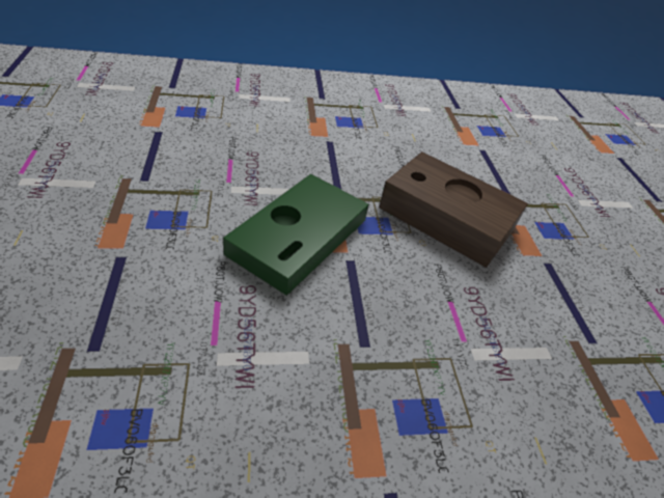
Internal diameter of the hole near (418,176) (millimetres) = 14
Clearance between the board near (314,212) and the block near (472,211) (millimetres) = 24
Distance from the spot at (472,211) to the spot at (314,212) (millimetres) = 132
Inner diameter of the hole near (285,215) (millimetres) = 25
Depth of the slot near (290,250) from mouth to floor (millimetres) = 11
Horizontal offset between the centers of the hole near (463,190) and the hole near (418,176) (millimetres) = 41
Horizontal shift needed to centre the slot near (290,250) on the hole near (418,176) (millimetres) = 144
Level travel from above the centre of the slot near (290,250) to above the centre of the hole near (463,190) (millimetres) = 168
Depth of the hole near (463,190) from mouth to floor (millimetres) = 6
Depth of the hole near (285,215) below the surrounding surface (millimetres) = 11
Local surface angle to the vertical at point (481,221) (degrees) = 90
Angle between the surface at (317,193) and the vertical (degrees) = 90
